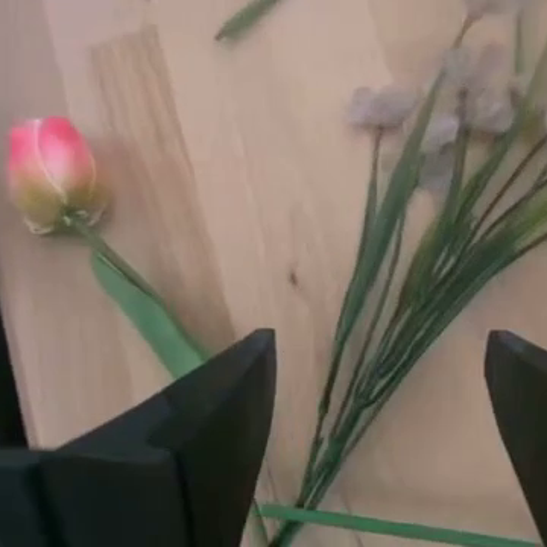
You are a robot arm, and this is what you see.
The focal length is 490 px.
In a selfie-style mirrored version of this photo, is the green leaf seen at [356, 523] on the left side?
yes

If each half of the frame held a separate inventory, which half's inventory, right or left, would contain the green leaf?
right

